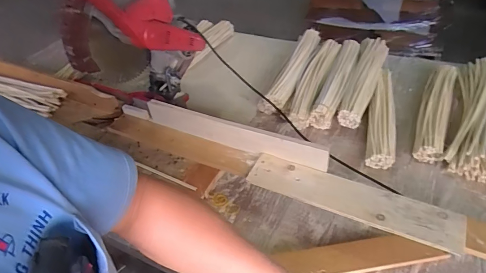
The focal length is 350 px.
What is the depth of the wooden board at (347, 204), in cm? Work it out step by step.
Opposite edges: (253, 166), (465, 236)
True size ≈ 39.7 cm
Size in the image = sqrt((465 - 253)^2 + (236 - 166)^2) = 223 px
Distance from the camera = focal length * true size / size in the image = 350 * 39.7 / 223 = 62.3 cm
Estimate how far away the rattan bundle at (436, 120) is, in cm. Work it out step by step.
Opposite edges: (442, 65), (425, 162)
True size ≈ 26.6 cm
Size in the image = sqrt((442 - 425)^2 + (162 - 65)^2) = 98 px
Distance from the camera = focal length * true size / size in the image = 350 * 26.6 / 98 = 95.0 cm
